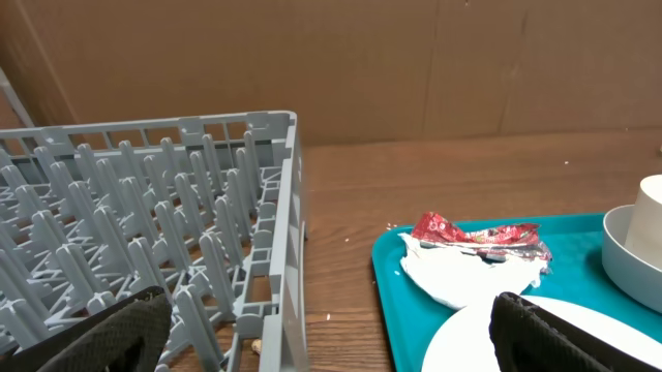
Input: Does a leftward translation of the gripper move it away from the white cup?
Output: Yes
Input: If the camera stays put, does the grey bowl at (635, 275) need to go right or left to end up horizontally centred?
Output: left
